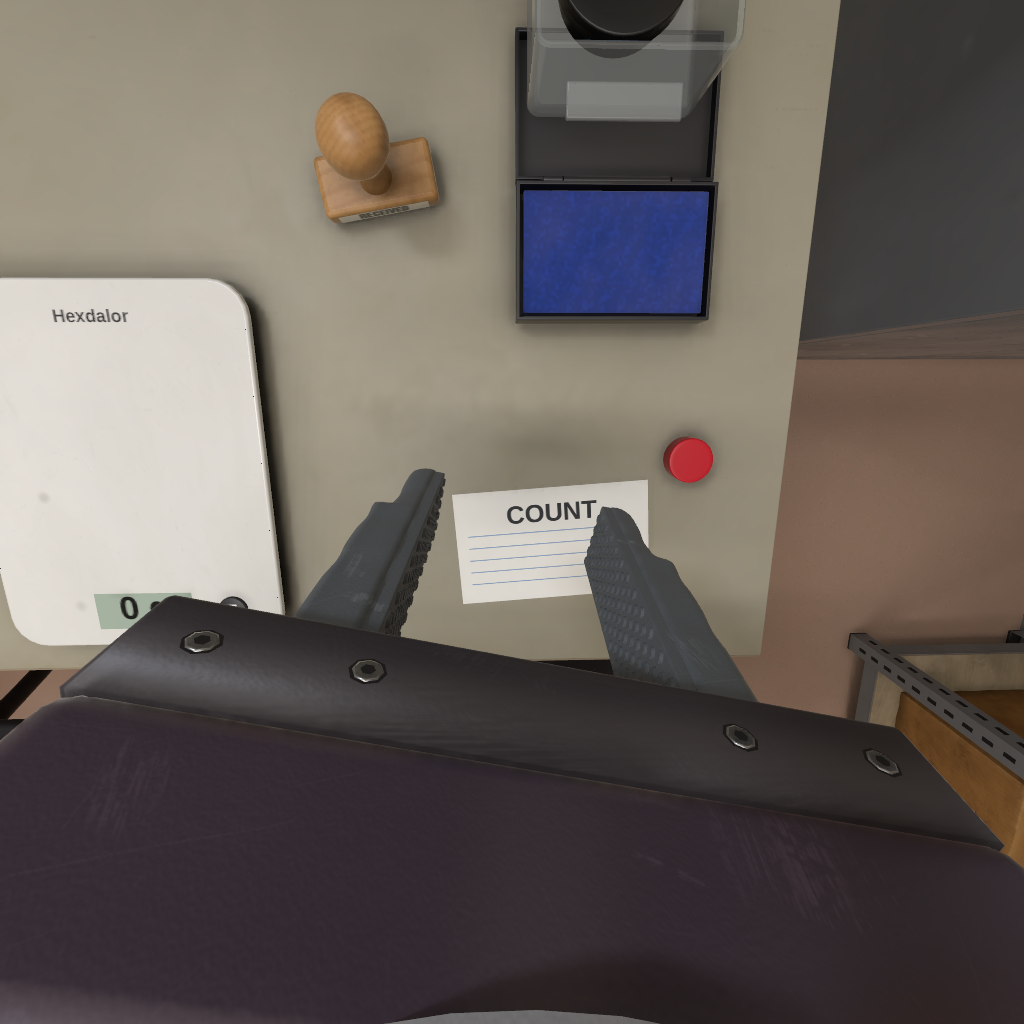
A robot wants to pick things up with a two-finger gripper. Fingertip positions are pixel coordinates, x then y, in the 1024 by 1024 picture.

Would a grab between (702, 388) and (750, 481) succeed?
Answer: No

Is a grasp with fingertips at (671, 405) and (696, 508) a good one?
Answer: Yes

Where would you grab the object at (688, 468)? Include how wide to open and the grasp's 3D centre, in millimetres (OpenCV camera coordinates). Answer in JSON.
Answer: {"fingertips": [[668, 494], [701, 420]], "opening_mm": 50, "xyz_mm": [110, -34, 331]}

